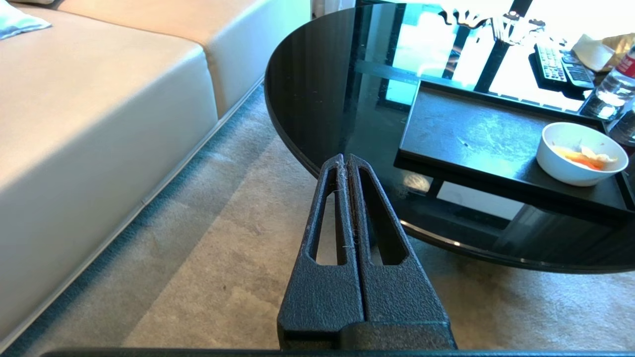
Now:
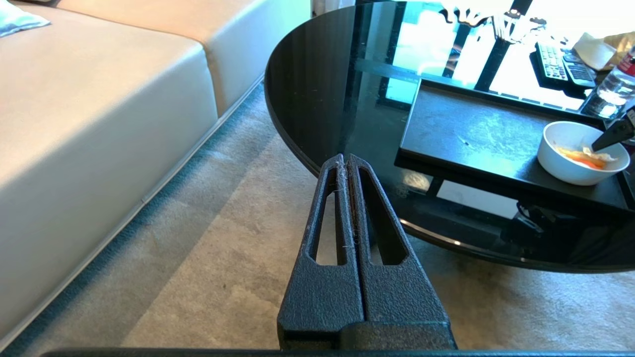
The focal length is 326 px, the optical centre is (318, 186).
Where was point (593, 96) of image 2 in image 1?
[592, 97]
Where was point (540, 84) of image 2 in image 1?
[539, 85]
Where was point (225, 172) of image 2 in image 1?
[226, 173]
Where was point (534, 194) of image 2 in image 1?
[533, 195]
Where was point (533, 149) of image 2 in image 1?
[532, 150]
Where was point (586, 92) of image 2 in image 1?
[585, 93]
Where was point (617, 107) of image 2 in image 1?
[616, 108]
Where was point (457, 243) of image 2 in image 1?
[457, 243]
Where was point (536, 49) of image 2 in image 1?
[535, 51]
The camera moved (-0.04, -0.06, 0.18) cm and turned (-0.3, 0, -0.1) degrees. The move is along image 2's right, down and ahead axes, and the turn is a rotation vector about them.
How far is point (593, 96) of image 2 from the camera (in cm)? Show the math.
Match in image 1: (592, 97)
Lens distortion: small
Without the rotation = (592, 97) rotated by (0.3, 0, 0.1) degrees = (593, 96)
Shift in x = 593 − 593 = 0 px, too small to triangulate
Depth by eye ≈ 70.7 cm
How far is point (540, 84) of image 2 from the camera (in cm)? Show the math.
Match in image 1: (539, 85)
Lens distortion: small
Without the rotation = (539, 85) rotated by (0.3, 0, 0.1) degrees = (540, 84)
Shift in x = 540 − 540 = 0 px, too small to triangulate
Depth by eye ≈ 73.7 cm
